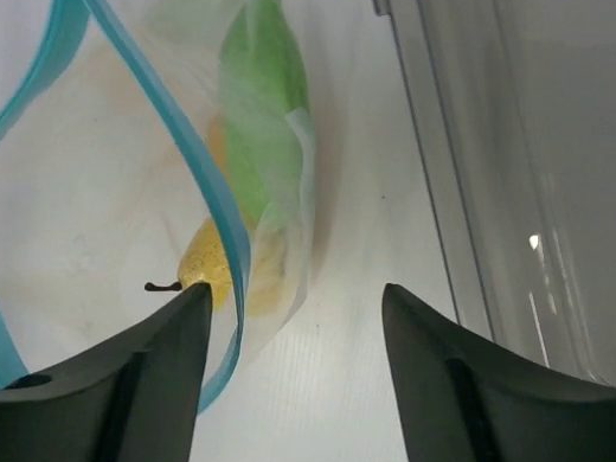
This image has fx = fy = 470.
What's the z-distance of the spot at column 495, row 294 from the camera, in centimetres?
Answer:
30.5cm
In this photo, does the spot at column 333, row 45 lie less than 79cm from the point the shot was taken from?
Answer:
Yes
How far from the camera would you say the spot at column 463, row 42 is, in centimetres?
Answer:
30.5cm
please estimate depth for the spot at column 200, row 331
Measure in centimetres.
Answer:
13.5cm
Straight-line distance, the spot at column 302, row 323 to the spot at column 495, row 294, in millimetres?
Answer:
138mm
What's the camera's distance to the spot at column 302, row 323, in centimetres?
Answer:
35.1cm
